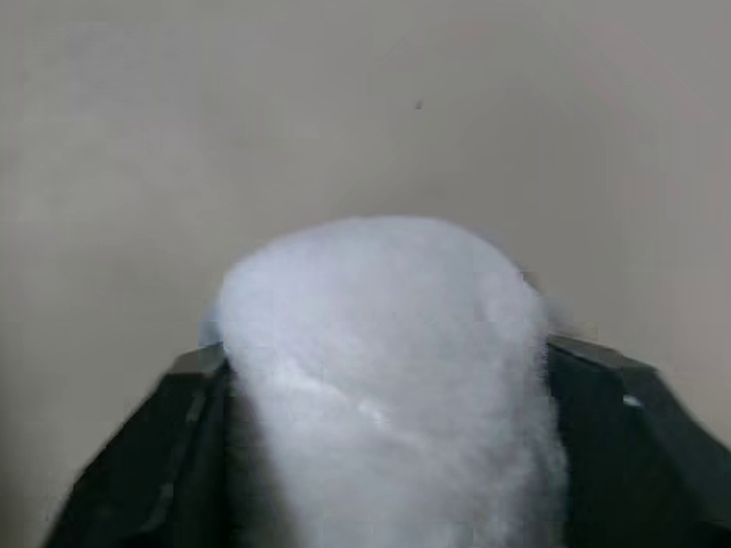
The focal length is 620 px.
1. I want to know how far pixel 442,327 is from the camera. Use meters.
Maybe 0.084 meters.
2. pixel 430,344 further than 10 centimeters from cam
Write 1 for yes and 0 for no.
0
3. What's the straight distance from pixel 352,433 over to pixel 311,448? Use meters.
Around 0.005 meters.
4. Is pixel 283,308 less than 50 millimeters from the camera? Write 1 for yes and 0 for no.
0
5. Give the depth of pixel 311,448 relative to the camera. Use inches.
The depth is 3.0 inches.
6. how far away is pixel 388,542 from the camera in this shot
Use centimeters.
That's 7.2 centimeters.
